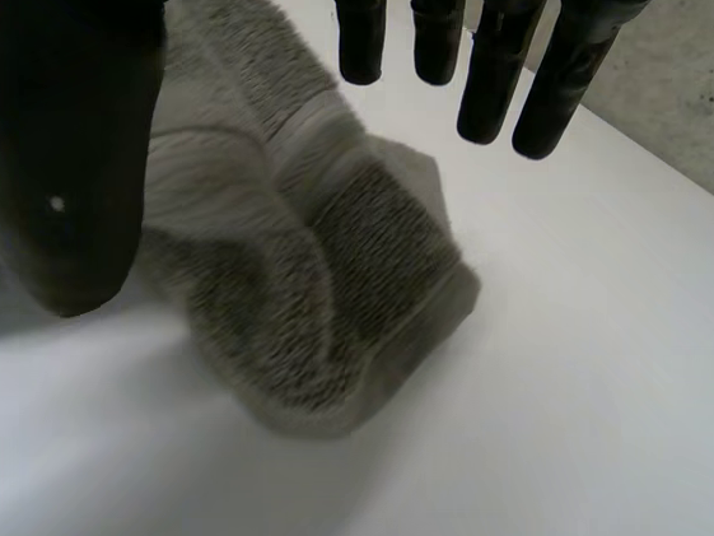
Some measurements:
Determine whether the surface at (x=116, y=460) is located at a distance greater than 0.2 m from the camera. yes
Checking: how far is the surface at (x=309, y=535) from my camera right now? [metres] about 0.266 m
How much depth separates the surface at (x=390, y=532) from the surface at (x=628, y=177)? [metres] about 0.261 m
camera to the surface at (x=306, y=488) distance pls
[metres] about 0.278 m
Which is at less depth: the surface at (x=508, y=513) or the surface at (x=169, y=465)? the surface at (x=169, y=465)
distance from the surface at (x=390, y=532) to the surface at (x=628, y=177)? [metres] about 0.447 m
